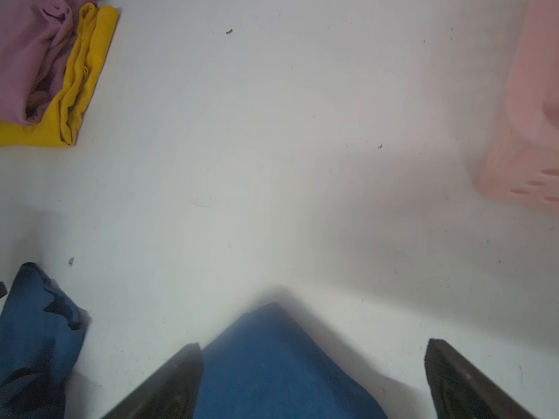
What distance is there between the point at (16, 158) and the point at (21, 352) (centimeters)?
27.7
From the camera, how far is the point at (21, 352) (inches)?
11.2
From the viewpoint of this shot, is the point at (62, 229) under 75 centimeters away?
Yes.
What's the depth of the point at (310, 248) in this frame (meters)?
0.185
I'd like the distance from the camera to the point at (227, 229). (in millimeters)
217
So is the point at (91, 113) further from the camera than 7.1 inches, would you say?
Yes.
